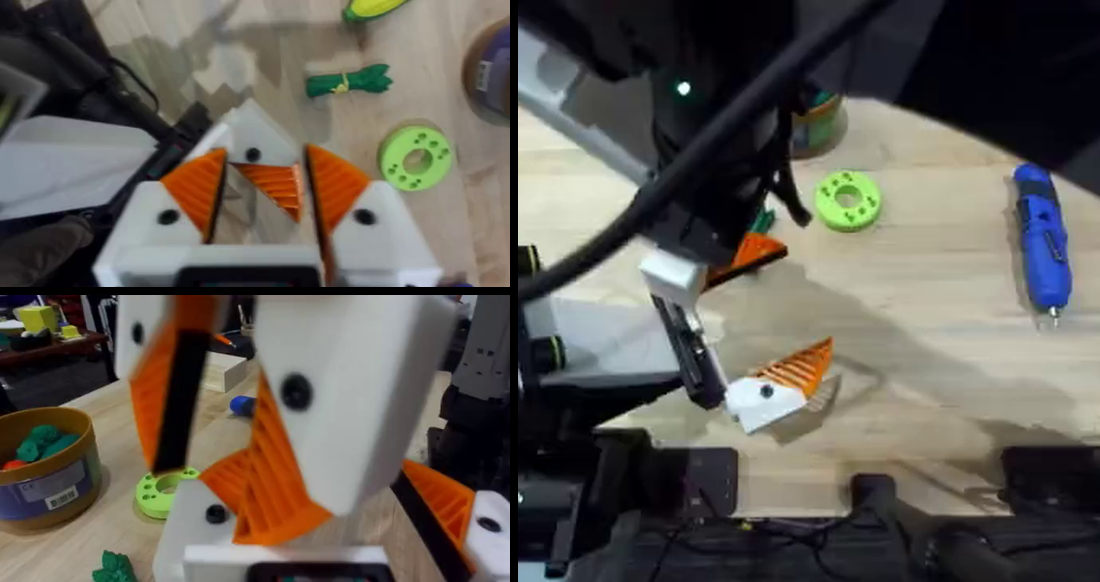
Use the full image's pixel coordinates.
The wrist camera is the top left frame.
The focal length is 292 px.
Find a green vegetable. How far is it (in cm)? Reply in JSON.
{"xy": [350, 82], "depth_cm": 34.2}
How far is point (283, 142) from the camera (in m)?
0.20
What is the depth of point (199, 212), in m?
0.13
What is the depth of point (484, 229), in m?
0.43
